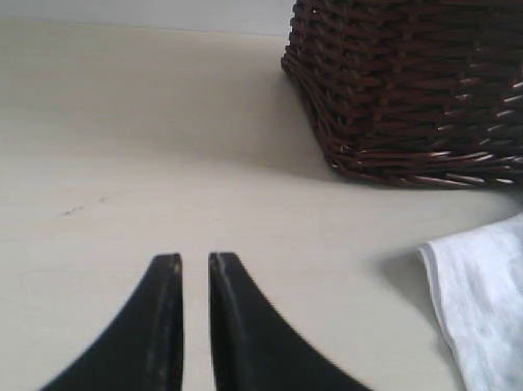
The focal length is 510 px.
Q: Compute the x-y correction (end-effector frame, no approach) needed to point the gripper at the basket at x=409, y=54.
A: 5.8 inches right, then 0.5 inches up.
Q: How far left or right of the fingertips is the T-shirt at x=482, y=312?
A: 6.8 inches right.
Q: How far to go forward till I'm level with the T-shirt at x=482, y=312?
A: 6.1 inches.
